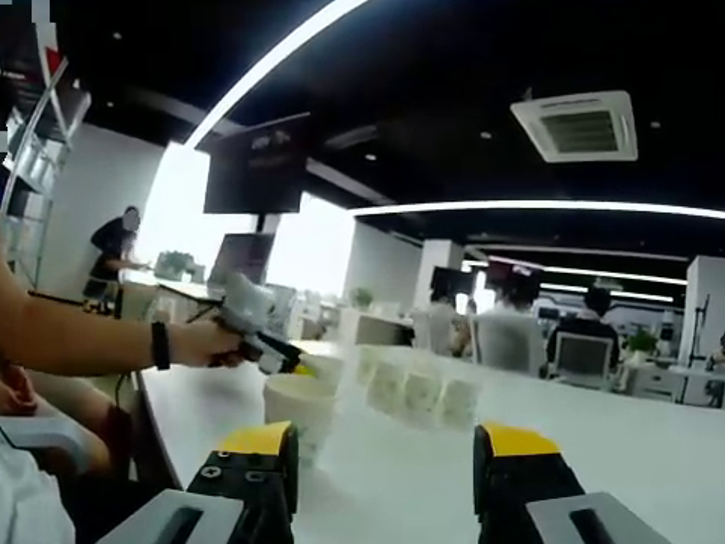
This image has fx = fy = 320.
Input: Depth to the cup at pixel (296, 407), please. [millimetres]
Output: 263 mm
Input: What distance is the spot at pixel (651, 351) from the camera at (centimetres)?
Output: 202.7 cm
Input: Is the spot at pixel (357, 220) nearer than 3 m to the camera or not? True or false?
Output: false
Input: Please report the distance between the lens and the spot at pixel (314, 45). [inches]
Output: 91.8 in
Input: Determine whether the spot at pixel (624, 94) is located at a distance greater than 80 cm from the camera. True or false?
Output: true
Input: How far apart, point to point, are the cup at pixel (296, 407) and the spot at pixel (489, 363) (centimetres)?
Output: 159.2 cm
